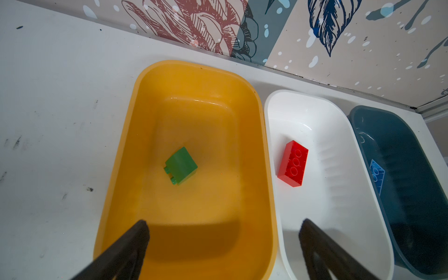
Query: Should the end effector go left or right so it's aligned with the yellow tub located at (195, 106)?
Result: The answer is left.
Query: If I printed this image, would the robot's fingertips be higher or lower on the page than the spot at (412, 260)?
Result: The robot's fingertips are higher in the image.
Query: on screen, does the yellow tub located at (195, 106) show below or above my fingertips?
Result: In the frame, the yellow tub located at (195, 106) is above the fingertips.
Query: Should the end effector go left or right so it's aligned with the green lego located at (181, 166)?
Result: The answer is left.
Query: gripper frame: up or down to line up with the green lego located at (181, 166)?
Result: In gripper coordinates, pointing straight at the green lego located at (181, 166) requires the gripper to move down.
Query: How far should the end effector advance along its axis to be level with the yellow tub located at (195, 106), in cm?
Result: The yellow tub located at (195, 106) is 19.5 cm ahead.
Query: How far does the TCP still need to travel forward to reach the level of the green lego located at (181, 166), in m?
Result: About 0.099 m, forward only.
